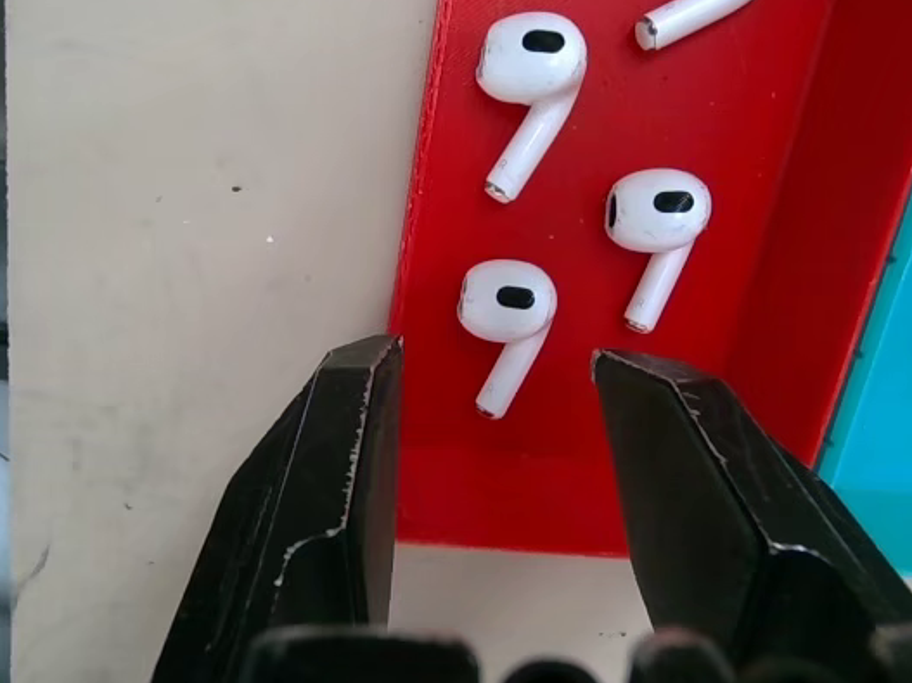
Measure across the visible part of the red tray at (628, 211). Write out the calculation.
True size ≈ 7.8 cm
Opposite edges: (412, 180), (886, 250)
Apparent size = √((886 - 412)² + (250 - 180)²) = 479 px
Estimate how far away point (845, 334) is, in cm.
10.9
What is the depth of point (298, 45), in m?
0.12
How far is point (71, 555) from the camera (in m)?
0.14
